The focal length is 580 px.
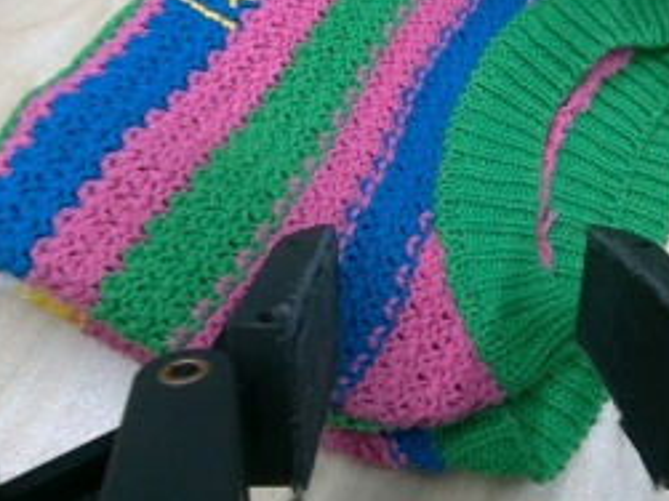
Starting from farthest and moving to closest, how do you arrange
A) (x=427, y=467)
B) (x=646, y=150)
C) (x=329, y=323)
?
(x=646, y=150) > (x=427, y=467) > (x=329, y=323)

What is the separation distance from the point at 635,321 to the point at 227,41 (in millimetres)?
103

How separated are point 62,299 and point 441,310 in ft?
0.23

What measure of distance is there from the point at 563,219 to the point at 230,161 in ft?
0.23

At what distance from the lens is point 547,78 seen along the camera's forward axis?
13.7 centimetres

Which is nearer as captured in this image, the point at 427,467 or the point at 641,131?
the point at 427,467

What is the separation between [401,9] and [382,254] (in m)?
0.07

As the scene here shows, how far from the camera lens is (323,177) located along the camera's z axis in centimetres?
12.4

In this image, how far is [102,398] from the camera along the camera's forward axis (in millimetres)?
122

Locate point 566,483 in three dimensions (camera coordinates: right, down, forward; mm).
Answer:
(47, 47, 112)

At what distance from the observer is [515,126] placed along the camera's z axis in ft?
0.43

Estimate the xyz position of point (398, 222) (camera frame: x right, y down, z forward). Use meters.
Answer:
(0.014, -0.006, 0.121)

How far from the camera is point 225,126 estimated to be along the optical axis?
0.12 m

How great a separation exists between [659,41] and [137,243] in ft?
0.45

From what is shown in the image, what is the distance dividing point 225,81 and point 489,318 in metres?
0.07

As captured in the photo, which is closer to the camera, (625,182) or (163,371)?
(163,371)

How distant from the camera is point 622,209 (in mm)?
122

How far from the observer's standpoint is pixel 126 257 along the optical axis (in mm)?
113

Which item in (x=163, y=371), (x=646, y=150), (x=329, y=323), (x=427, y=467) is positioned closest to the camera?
(x=163, y=371)

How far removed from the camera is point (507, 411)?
0.371 feet

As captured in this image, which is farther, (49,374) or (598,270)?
(49,374)

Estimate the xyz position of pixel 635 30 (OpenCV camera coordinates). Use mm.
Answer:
(80, -59, 144)

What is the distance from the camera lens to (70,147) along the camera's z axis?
0.384 feet
